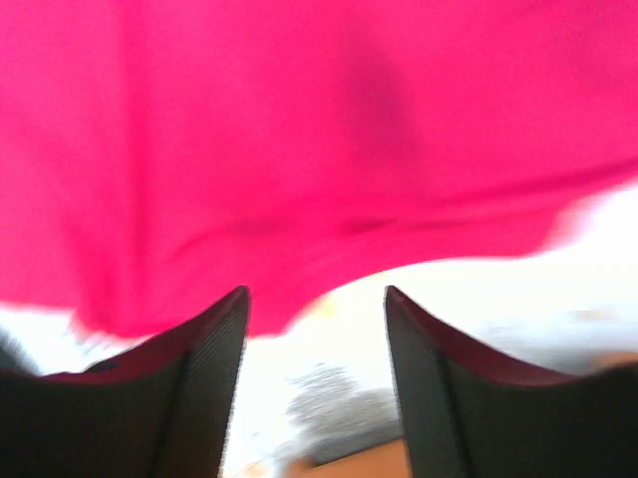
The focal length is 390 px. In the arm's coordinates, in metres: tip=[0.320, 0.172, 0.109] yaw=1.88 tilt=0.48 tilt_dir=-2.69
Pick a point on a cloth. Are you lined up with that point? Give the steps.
Cloth: at (289, 148)
Going straight down, the gripper lands at: (329, 215)
Error right in the picture ≈ -0.022 m
Error up in the picture ≈ 0.040 m
Picture right, in the arm's axes = (cos(yaw), sin(yaw)) = (cos(1.88), sin(1.88)) = (-0.304, 0.953)
Picture up, in the arm's axes = (-sin(yaw), cos(yaw)) = (-0.953, -0.304)
Move = error right * picture right + error up * picture up = -0.022 * (-0.304, 0.953) + 0.040 * (-0.953, -0.304) = (-0.031, -0.033) m
New position = tip + move = (0.320, 0.172) + (-0.031, -0.033) = (0.289, 0.139) m
Distance to move = sqrt((-0.031)^2 + (-0.033)^2) = 0.045 m
Lined up (within 0.02 m)? 0.045 >= 0.02, so no
